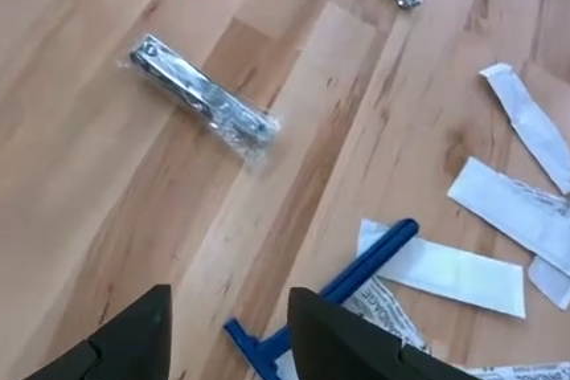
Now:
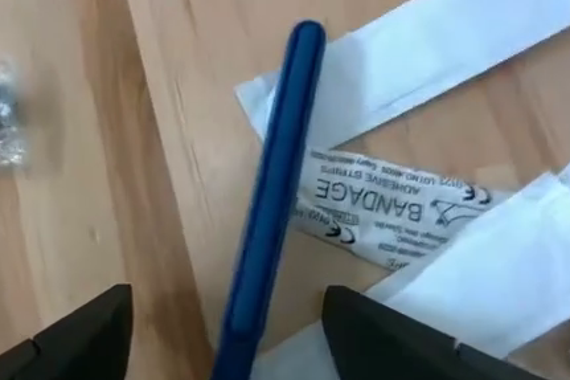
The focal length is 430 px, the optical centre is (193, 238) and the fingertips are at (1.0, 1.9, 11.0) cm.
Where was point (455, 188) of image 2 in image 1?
[418, 339]
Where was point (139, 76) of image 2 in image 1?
[326, 177]
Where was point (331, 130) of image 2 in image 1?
[388, 270]
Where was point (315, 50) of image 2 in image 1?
[408, 237]
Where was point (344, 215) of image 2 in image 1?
[368, 312]
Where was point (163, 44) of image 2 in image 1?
[346, 173]
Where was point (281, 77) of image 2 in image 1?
[386, 234]
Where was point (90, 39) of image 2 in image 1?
[318, 142]
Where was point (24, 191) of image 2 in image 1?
[241, 176]
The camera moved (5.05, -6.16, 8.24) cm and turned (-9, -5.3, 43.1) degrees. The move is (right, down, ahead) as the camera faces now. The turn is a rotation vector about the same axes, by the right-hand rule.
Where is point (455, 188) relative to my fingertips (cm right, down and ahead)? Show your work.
In image 1: (418, 339)
Lens distortion: small
Corrected for the turn = (418, 339) rotated by (9, 5.3, -43.1) degrees = (454, 74)
Parallax in y = 74 - 188 = -114 px
Pixels from centre = 74 - 238 = -164 px
Depth = (focal length * move down - pixels from centre * move ahead) / parallax = (430 * (-6.16) - (-164) * 8.24) / (-114) = (-2648.8 - (-1351.36)) / (-114) = -1297.44 / (-114) = 11.4 cm
Right of the camera = (x - centre x) * depth / focal length = (455 - 193) * 11.4 / 430 = 6.9 cm
Down from the camera = (y - centre y) * depth / focal length = (188 - 238) * 11.4 / 430 = -1.3 cm
Offset = (right, down, depth) - fingertips = (6.9, -1.3, 11.4) - (1.0, 1.9, 11.0) = (5.9, -3.2, 0.4) cm
Between the fingers? no
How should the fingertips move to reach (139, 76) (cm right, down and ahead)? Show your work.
In image 1: (326, 177)
Lens distortion: small
Corrected for the turn = (326, 177) rotated by (9, 5.3, -43.1) degrees = (265, 13)
Parallax in x = 265 - 139 = 126 px
Pixels from centre = 265 - 193 = 72 px
Depth = (focal length * move right - pixels from centre * move ahead) / parallax = (430 * 5.05 - 72 * 8.24) / 126 = (2171.5 - 593.28) / 126 = 1578.22 / 126 = 12.5 cm
Right of the camera = (x - centre x) * depth / focal length = (139 - 193) * 12.5 / 430 = -1.6 cm
Down from the camera = (y - centre y) * depth / focal length = (76 - 238) * 12.5 / 430 = -4.7 cm
Offset = (right, down, depth) - fingertips = (-1.6, -4.7, 12.5) - (1.0, 1.9, 11.0) = (-2.6, -6.6, 1.5) cm
Between the fingers? no
